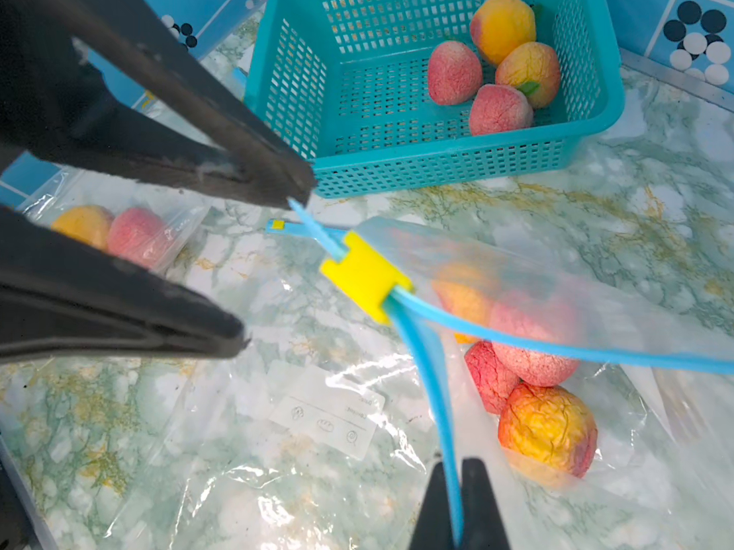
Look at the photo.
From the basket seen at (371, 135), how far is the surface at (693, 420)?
419 mm
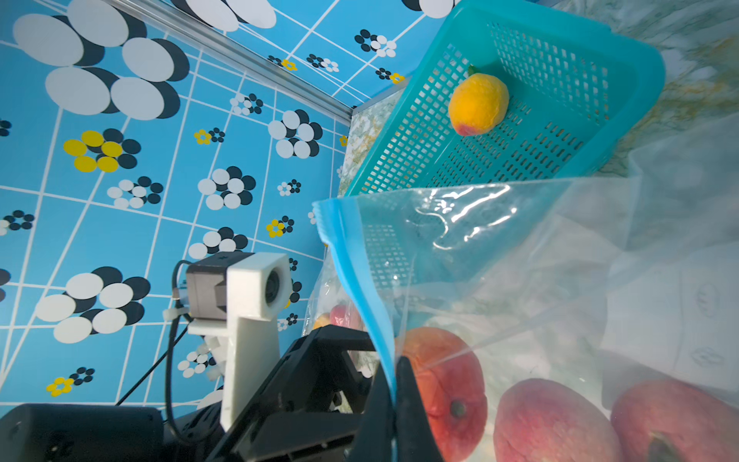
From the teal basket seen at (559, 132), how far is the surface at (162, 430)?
434 mm
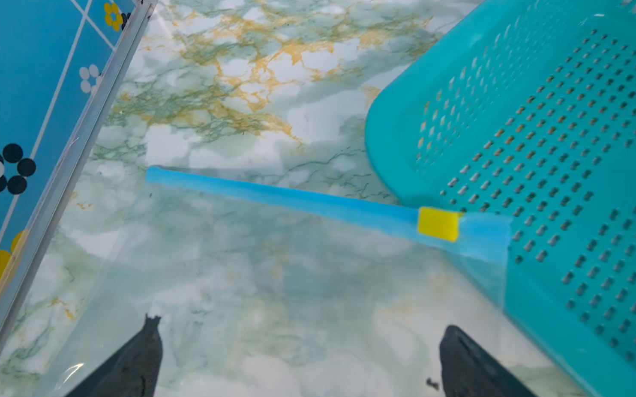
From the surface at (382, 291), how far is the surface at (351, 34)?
238 mm
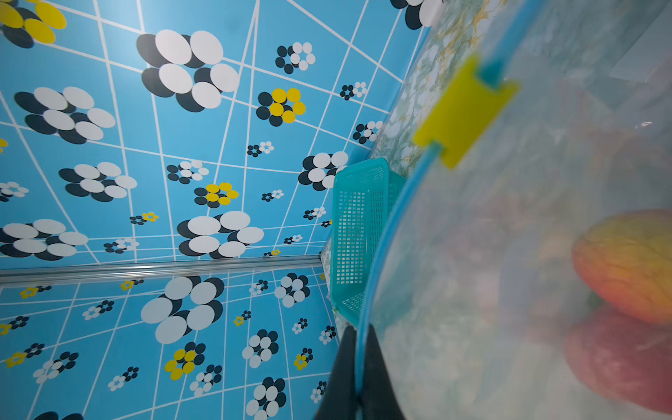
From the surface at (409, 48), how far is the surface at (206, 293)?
945 mm
